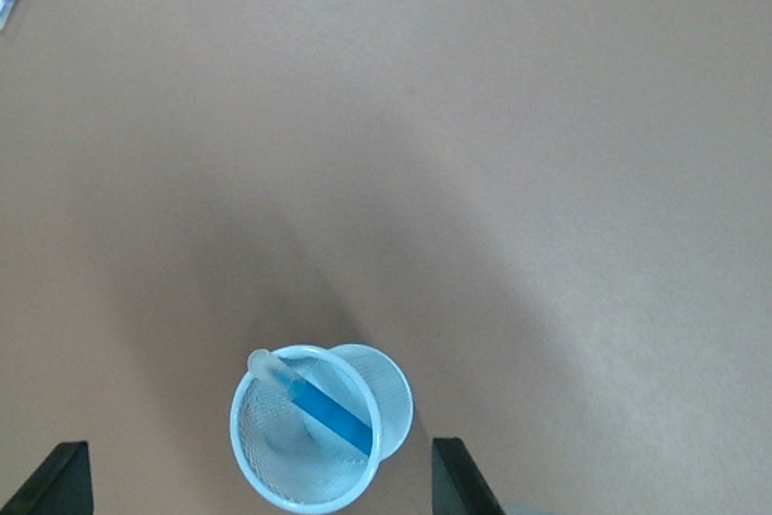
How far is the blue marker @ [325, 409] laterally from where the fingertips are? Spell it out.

Twenty-seven millimetres to the right

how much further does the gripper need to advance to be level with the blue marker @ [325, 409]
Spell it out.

One hundred sixty-four millimetres

